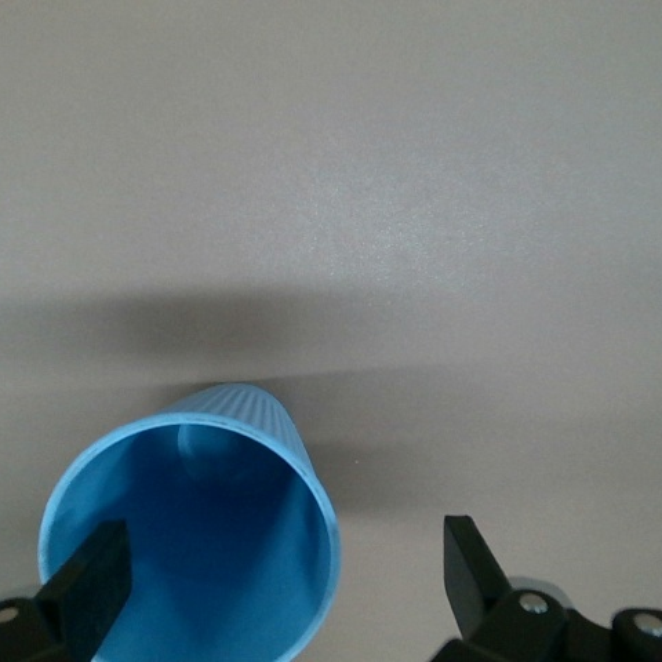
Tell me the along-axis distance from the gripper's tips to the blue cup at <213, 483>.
3.1 inches in the pointing direction.

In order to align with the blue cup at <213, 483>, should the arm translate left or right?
The answer is left.

